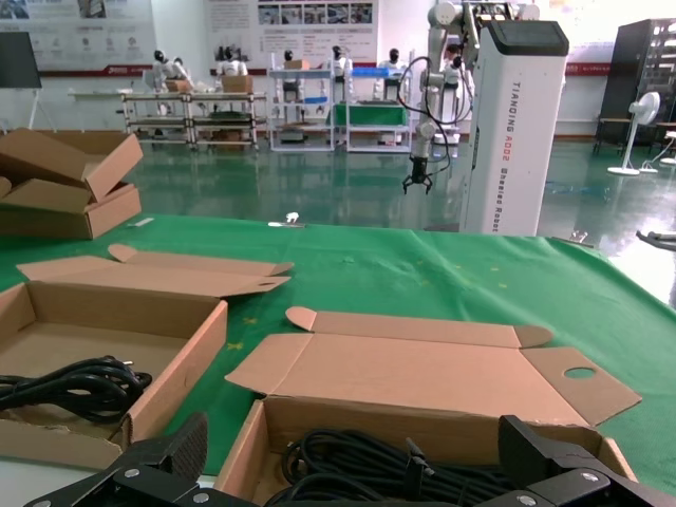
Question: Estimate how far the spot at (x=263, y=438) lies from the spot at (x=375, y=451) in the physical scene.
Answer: 0.08 m

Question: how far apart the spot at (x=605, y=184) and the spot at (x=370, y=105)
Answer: 2.62 m

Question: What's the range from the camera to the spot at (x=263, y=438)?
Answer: 0.31 m

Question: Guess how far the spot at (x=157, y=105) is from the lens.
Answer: 5.58 m

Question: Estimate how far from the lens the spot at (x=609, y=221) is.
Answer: 3.10 m

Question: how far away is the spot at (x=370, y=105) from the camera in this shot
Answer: 4.75 m

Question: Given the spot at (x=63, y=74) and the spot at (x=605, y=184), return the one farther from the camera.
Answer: the spot at (x=63, y=74)

